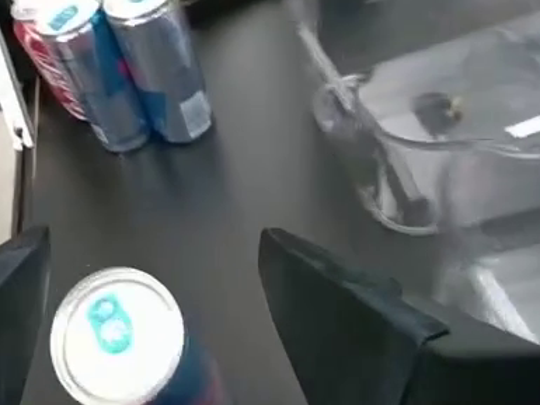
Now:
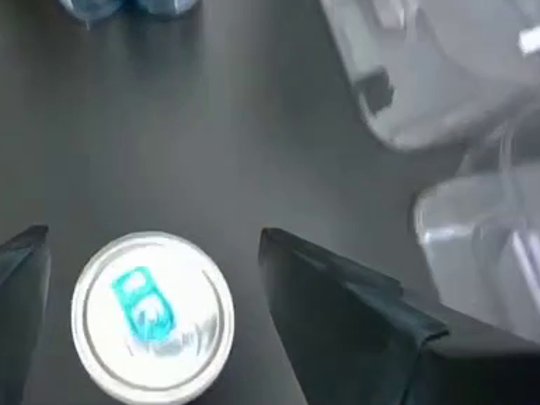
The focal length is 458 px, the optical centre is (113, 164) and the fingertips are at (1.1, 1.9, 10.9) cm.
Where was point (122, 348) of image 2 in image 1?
[92, 365]
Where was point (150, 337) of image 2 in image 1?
[114, 353]
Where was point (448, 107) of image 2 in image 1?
[440, 182]
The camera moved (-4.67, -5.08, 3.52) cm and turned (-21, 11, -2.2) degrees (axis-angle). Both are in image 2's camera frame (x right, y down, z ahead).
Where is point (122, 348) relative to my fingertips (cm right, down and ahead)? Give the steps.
Match in image 1: (92, 365)
Lens distortion: small
Without the rotation = (92, 365) rotated by (21, -11, 2.2) degrees = (2, 185)
Shift in y = 185 - 348 = -163 px
Pixels from centre = 185 - 164 = 21 px
Depth = (focal length * move down - pixels from centre * move ahead) / shift = (458 * (-5.08) - 21 * 3.52) / (-163) = (-2326.64 - 73.92) / (-163) = -2400.56 / (-163) = 14.7 cm
Right of the camera = (x - centre x) * depth / focal length = (122 - 113) * 14.7 / 458 = 0.3 cm
Down from the camera = (y - centre y) * depth / focal length = (348 - 164) * 14.7 / 458 = 5.9 cm
Offset = (right, down, depth) - fingertips = (0.3, 5.9, 14.7) - (1.1, 1.9, 10.9) = (-0.8, 4.0, 3.8) cm
Between the fingers? no
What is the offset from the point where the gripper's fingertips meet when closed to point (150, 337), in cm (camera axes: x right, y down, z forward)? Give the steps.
Match in image 1: (114, 353)
Lens distortion: small
Without the rotation = (114, 353) rotated by (21, -11, 2.2) degrees = (24, 175)
Shift in y = 175 - 337 = -162 px
Pixels from centre = 175 - 164 = 11 px
Depth = (focal length * move down - pixels from centre * move ahead) / shift = (458 * (-5.08) - 11 * 3.52) / (-162) = (-2326.64 - 38.72) / (-162) = -2365.36 / (-162) = 14.6 cm
Right of the camera = (x - centre x) * depth / focal length = (150 - 113) * 14.6 / 458 = 1.2 cm
Down from the camera = (y - centre y) * depth / focal length = (337 - 164) * 14.6 / 458 = 5.5 cm
Offset = (right, down, depth) - fingertips = (1.2, 5.5, 14.6) - (1.1, 1.9, 10.9) = (0.1, 3.6, 3.7) cm
Between the fingers? no
